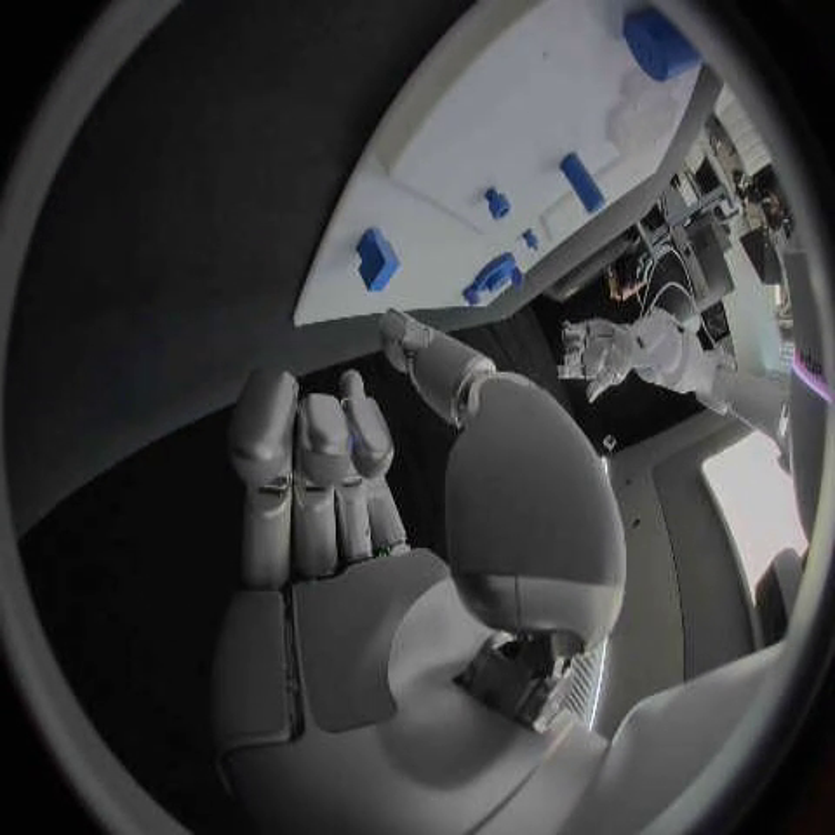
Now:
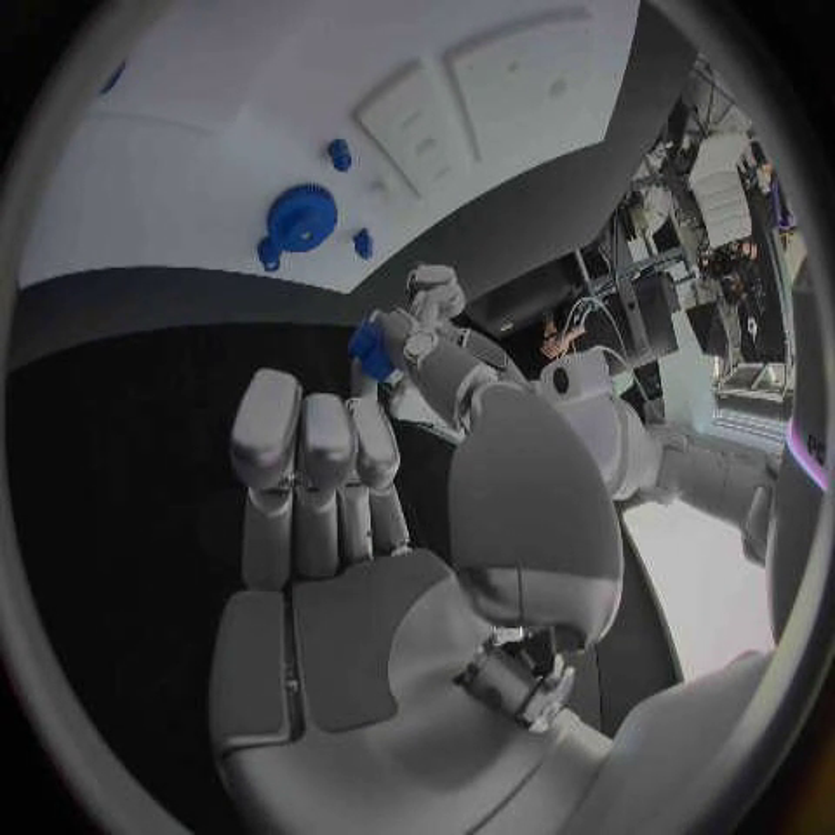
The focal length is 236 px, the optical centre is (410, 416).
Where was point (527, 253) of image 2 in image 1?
[598, 241]
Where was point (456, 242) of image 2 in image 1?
[555, 256]
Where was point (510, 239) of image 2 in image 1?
[588, 240]
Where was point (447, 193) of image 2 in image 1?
[561, 237]
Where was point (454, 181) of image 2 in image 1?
[567, 231]
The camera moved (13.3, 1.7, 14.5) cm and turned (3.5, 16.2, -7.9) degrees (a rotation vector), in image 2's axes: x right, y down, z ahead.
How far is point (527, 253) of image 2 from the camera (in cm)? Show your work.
Same point in image 1: (598, 241)
Lens distortion: too large to triangulate
Estimated depth ≈ 44.6 cm
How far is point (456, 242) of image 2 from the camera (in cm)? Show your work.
Same point in image 1: (555, 256)
Lens distortion: too large to triangulate
Estimated depth ≈ 32.7 cm
